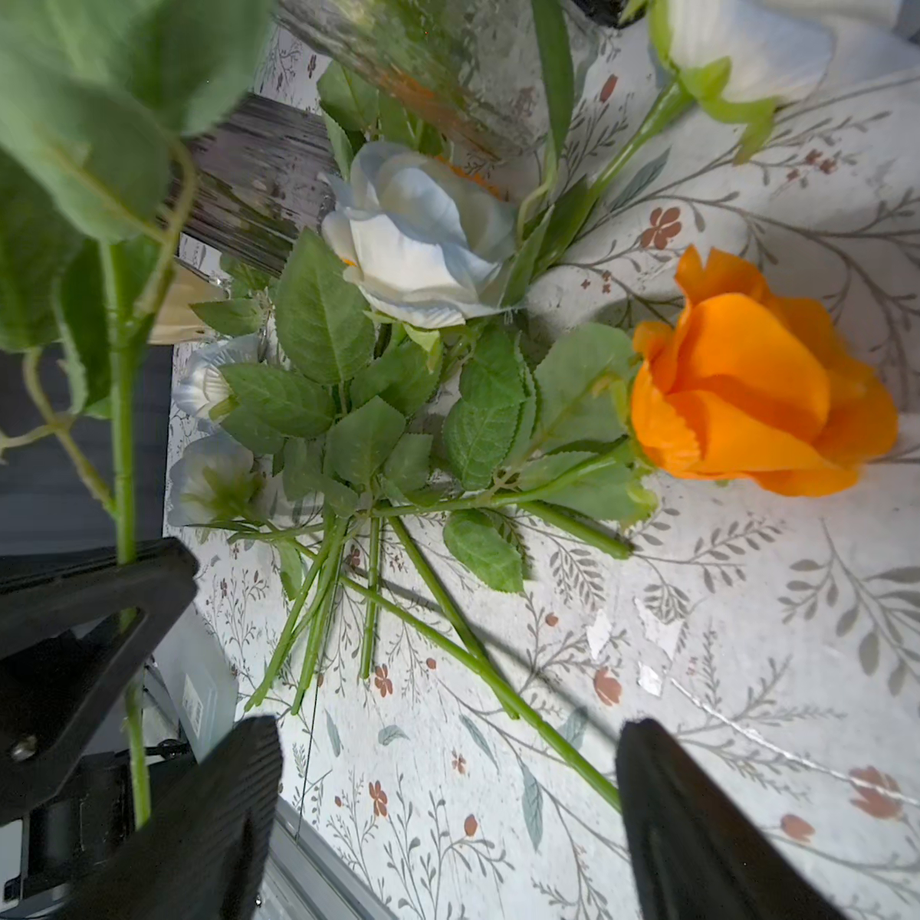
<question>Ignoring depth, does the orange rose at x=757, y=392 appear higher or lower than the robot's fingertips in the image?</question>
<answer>higher</answer>
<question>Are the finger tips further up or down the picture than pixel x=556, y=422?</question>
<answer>down</answer>
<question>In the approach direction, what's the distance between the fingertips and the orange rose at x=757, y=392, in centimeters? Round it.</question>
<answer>6 cm</answer>
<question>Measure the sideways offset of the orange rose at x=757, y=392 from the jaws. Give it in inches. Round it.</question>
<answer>right 3 in</answer>
